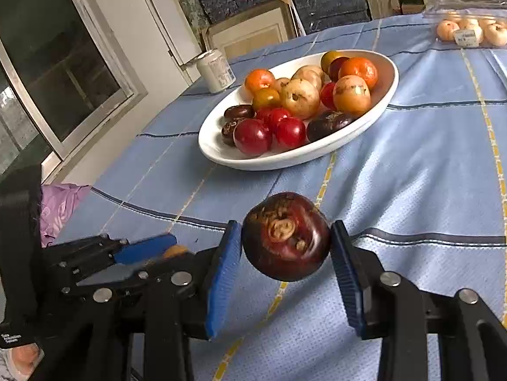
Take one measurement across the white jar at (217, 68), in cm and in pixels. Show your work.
True size ≈ 6.5 cm
Opposite edges: (201, 78), (228, 63)
Size in the image = √((228 − 201)² + (78 − 63)²) = 31 px
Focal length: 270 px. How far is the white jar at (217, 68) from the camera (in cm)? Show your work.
Distance from the camera = focal length × true size ÷ size in the image = 270 × 6.5 ÷ 31 = 56.6 cm
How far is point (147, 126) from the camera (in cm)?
57.0
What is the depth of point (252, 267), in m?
0.20
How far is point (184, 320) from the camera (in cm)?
6.1
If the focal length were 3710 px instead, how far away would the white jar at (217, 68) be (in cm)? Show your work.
Distance from the camera = focal length × true size ÷ size in the image = 3710 × 6.5 ÷ 31 = 777.9 cm
